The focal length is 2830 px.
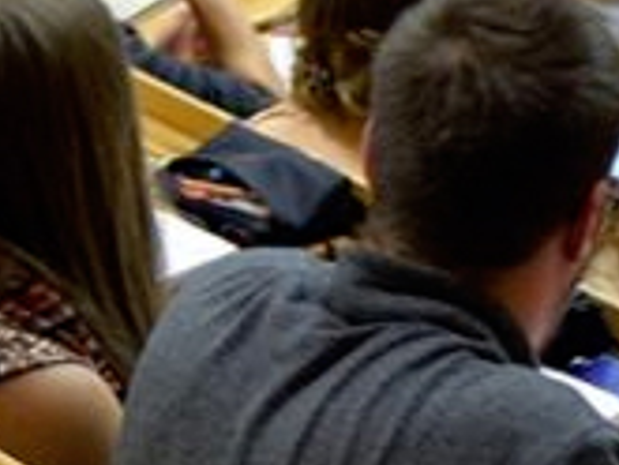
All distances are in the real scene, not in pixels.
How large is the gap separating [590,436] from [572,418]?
0.02 meters

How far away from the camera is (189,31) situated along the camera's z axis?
474 cm

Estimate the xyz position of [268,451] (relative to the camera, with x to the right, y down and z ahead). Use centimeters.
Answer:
(-4, 19, 243)

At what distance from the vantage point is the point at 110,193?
9.77 feet

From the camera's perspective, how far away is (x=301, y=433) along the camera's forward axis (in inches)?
94.0

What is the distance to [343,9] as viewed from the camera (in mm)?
3827

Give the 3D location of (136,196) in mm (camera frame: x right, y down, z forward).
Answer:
(-185, -38, 3028)

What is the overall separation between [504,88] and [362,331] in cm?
26

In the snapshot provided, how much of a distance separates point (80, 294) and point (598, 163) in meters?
0.67

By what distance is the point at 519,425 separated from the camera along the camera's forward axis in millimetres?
2251

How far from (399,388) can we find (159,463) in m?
0.30

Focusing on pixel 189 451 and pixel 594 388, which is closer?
pixel 189 451

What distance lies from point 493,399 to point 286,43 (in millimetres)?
2798

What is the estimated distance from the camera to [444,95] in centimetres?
250

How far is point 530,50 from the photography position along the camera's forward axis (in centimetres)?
251

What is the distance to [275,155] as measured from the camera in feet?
12.2

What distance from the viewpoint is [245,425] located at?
8.03 ft

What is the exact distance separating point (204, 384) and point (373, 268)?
0.19 meters

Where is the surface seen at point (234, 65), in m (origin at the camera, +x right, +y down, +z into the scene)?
(-0.12, -0.28, 4.67)
